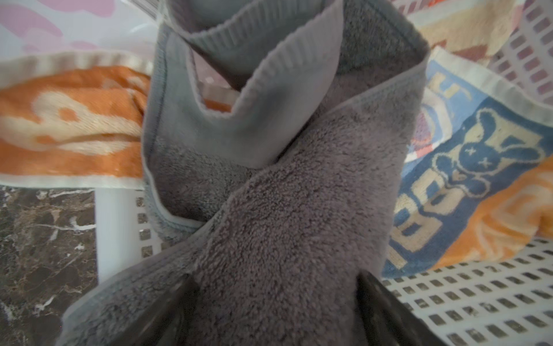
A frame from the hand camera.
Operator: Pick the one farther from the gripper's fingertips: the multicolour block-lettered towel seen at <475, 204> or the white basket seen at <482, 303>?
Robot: the multicolour block-lettered towel
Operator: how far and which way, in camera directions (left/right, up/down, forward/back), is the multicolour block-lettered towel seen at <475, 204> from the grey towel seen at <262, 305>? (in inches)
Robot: right by 6.5 inches, up by 1.0 inches, forward by 3.1 inches
